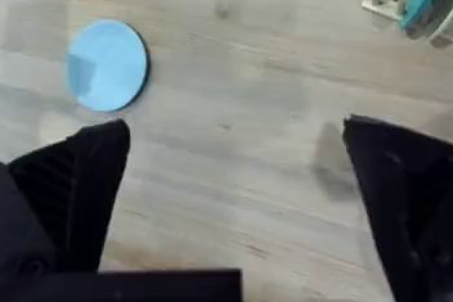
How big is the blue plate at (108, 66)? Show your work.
Real size ~ 11.6 cm
Edges: (108, 19), (108, 112)
Apparent size = 112 - 19 = 93 px
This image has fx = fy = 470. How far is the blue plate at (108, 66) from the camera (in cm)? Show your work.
Depth = focal length * real size / apparent size = 470 * 11.6 / 93 = 58.6 cm
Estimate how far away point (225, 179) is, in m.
0.535
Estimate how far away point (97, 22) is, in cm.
59.6
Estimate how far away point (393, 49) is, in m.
0.486
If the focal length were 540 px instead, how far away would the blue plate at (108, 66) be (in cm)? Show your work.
Depth = focal length * real size / apparent size = 540 * 11.6 / 93 = 67.4 cm
